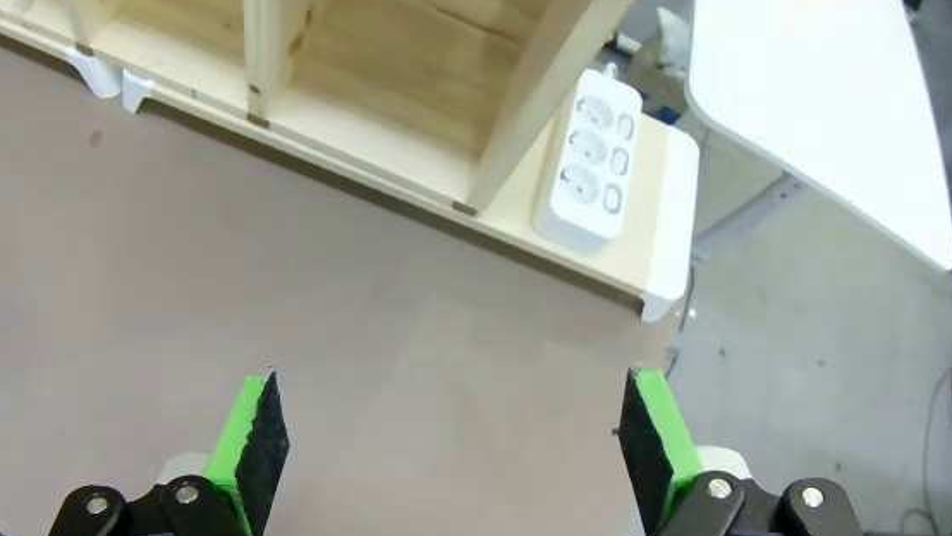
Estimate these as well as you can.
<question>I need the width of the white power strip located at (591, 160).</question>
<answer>8 cm</answer>
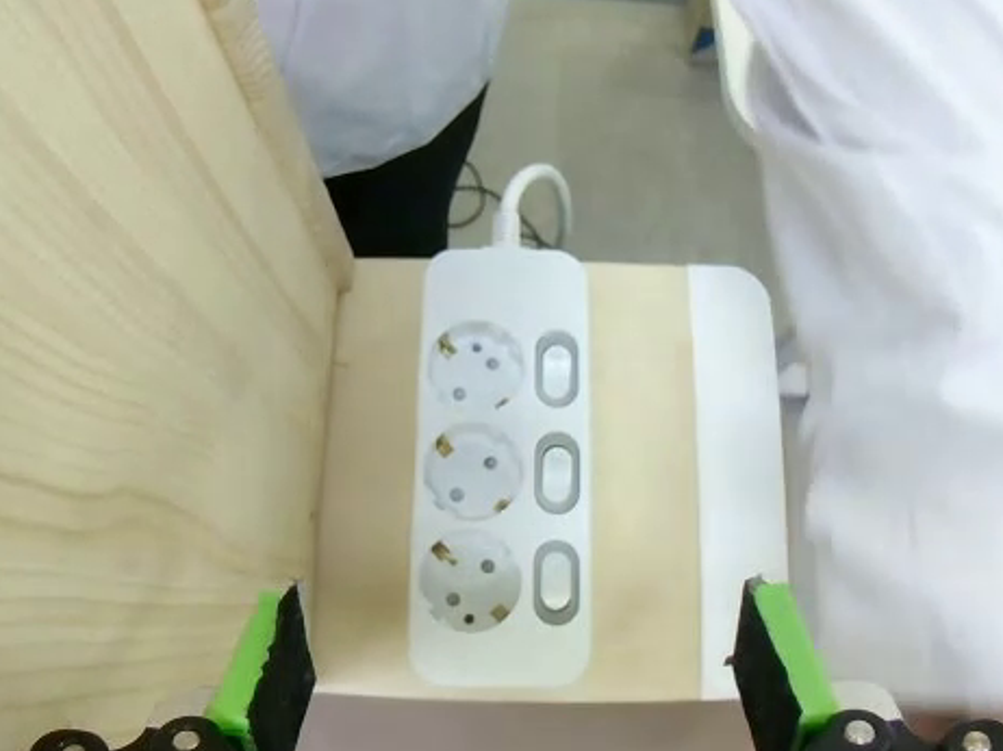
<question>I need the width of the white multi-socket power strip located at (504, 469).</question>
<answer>7 cm</answer>
